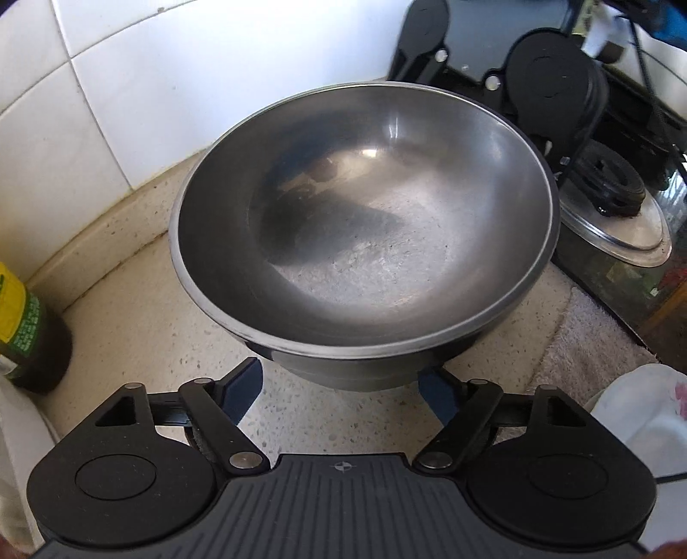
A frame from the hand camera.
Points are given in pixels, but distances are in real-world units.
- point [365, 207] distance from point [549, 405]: 10.5 cm
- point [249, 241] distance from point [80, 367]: 17.1 cm
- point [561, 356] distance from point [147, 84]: 31.3 cm
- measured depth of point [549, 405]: 7.3 cm
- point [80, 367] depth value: 16.6 cm
